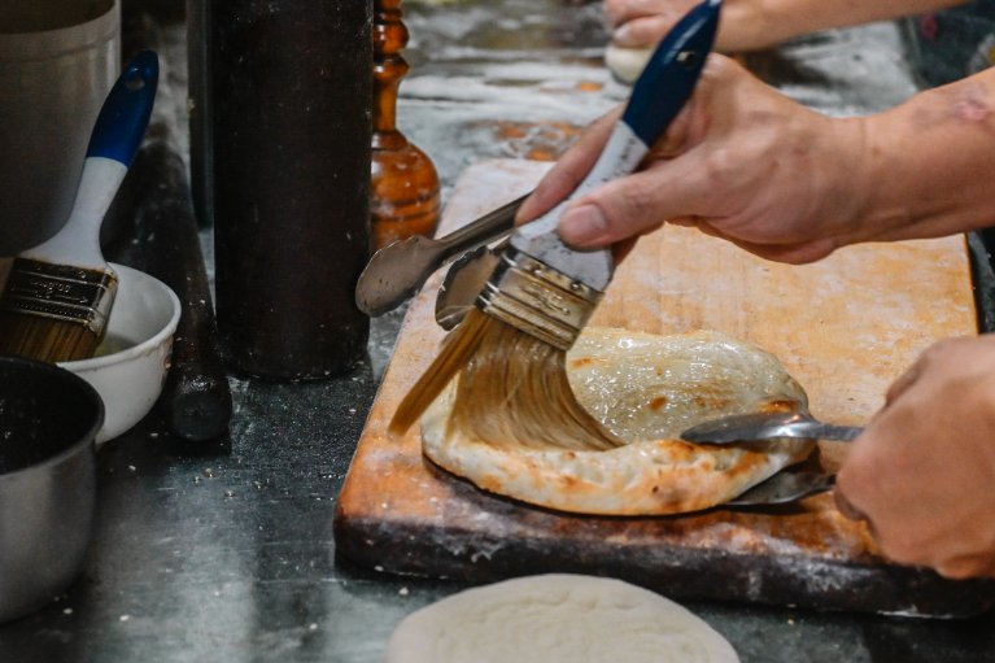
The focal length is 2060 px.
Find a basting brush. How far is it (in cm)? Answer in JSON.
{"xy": [74, 257], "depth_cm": 113.2}
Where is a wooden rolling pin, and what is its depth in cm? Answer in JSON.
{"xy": [171, 249], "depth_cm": 127.3}
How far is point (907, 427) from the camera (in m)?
0.999
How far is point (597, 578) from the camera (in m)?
1.049
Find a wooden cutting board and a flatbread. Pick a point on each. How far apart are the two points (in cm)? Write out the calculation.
Wooden cutting board: at (693, 549), depth: about 106.0 cm
Flatbread: at (642, 422), depth: about 114.5 cm
Gap across the image: about 6.9 cm
Depth gap = 114.5 - 106.0 = 8.5 cm
Total distance = sqrt(gap across the image^2 + depth gap^2) = sqrt(6.9^2 + 8.5^2) = 10.9 cm
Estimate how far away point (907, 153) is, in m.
1.165
